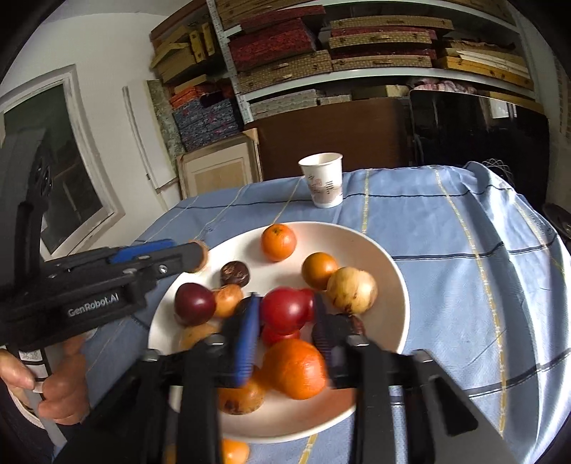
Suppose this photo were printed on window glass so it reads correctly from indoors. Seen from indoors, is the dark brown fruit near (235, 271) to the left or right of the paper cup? left
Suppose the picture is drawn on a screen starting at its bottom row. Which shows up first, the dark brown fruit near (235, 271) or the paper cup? the dark brown fruit
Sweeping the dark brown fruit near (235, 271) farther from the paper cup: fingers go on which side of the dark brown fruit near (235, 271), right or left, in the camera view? right
